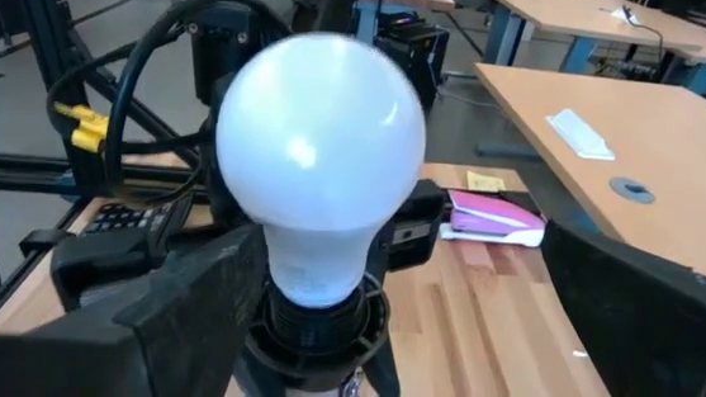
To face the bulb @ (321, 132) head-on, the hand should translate 2.3 cm left and 2.8 cm up.
